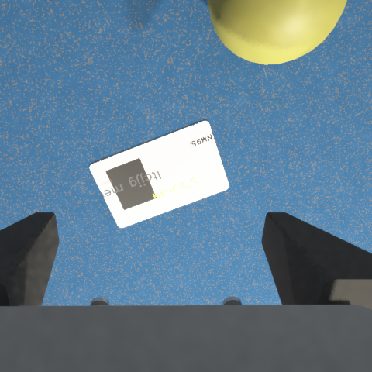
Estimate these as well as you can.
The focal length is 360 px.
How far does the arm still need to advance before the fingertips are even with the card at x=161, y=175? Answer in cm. 10.2 cm
